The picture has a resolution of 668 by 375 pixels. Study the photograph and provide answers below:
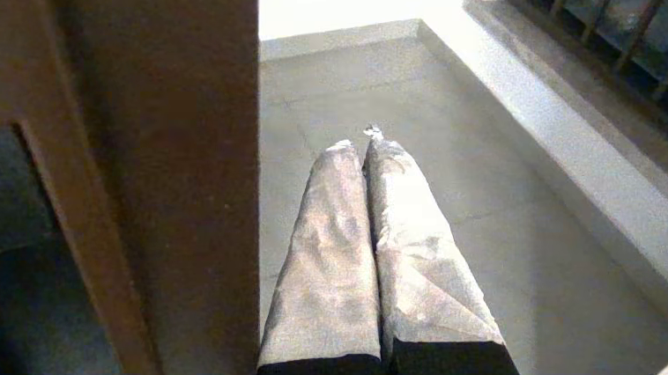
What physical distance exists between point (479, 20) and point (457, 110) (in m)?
0.27

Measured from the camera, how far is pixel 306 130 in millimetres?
1646

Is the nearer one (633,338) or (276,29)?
(633,338)

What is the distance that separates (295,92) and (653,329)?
1125 mm

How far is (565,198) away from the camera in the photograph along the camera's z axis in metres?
1.56

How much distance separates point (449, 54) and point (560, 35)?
1.401ft

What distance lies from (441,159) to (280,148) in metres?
0.45

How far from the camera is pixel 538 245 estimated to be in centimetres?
144.9

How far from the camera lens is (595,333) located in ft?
4.24

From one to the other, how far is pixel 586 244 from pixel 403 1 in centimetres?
99.7

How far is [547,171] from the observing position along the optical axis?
1591 mm

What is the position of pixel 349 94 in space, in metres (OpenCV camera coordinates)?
(0.045, -0.287, 1.773)

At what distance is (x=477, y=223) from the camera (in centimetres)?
147.7

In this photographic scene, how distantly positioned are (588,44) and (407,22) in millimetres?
687

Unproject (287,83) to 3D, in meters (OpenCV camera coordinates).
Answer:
(-0.146, -0.325, 1.781)

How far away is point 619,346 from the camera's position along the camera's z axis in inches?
50.22

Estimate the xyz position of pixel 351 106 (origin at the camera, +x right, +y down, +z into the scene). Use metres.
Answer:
(0.049, -0.247, 1.742)

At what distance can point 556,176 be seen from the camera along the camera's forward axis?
156.8 cm

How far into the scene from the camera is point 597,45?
1497 mm
